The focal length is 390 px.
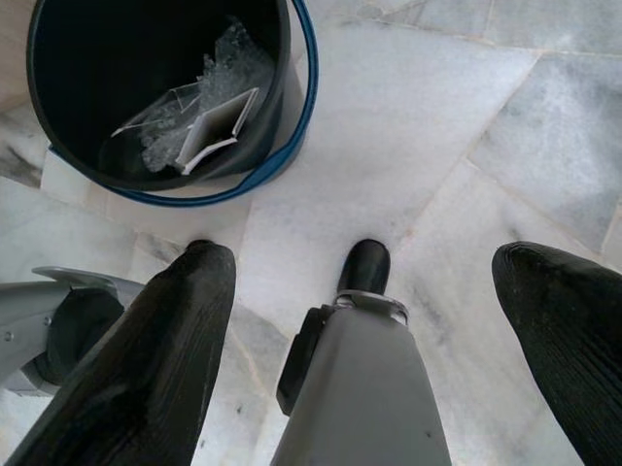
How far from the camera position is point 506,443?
2.011ft

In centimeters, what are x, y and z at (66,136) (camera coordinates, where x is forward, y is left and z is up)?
(42.3, 26.5, 10.1)

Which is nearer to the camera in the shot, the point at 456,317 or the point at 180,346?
the point at 180,346

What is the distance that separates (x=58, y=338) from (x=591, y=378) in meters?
0.36

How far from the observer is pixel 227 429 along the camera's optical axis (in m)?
0.68

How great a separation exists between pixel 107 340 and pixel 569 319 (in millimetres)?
79

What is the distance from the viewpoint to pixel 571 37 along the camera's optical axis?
0.58 meters

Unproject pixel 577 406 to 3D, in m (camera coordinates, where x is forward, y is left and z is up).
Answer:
(0.070, -0.048, -0.032)

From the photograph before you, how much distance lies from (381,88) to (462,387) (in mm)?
493

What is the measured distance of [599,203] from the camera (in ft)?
1.93

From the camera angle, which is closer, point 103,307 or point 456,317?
point 103,307

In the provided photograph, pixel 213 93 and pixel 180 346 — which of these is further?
pixel 213 93

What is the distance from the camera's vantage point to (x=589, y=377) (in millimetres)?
67

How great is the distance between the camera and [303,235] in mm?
645

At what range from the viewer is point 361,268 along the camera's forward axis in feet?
1.94

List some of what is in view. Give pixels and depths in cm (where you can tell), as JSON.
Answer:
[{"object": "bin", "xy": [78, 59]}, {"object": "white card", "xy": [221, 127], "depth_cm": 42.3}]

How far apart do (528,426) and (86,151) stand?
2.399 feet

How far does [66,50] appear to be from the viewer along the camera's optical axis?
44.4cm
